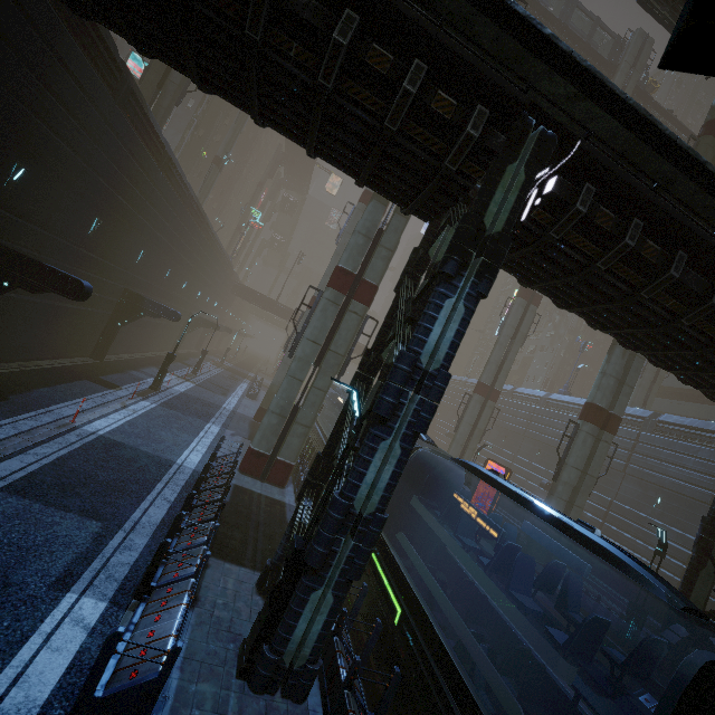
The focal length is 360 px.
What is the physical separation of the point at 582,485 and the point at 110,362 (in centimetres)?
2967

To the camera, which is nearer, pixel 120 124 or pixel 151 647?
pixel 151 647

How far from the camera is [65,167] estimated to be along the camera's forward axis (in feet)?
44.8

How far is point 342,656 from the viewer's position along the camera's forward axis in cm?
711

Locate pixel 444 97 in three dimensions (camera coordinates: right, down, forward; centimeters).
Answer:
(154, -462, 636)

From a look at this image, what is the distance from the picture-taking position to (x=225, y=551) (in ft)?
32.4

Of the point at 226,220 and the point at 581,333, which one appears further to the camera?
the point at 226,220

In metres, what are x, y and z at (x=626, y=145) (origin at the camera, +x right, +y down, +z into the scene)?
(5.20, -4.09, 6.91)

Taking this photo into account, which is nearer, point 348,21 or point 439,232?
point 348,21

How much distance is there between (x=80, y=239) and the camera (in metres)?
16.9

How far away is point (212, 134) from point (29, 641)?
58.1 meters

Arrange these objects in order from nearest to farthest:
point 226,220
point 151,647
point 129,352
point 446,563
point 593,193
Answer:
point 151,647
point 593,193
point 446,563
point 129,352
point 226,220

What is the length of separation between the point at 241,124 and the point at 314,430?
37.7 meters

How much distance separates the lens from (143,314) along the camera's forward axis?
23234 mm

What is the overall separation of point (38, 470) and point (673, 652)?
67.5 feet

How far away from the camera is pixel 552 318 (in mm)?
66812

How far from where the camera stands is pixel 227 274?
49.9 m

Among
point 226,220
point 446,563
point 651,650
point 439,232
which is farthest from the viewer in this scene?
point 226,220

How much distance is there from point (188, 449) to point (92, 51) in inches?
610

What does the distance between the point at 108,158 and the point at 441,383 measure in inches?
724

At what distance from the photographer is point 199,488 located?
1178 centimetres

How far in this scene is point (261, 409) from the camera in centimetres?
2588

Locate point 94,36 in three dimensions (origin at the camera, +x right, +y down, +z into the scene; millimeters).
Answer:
(-9423, -11504, 12805)
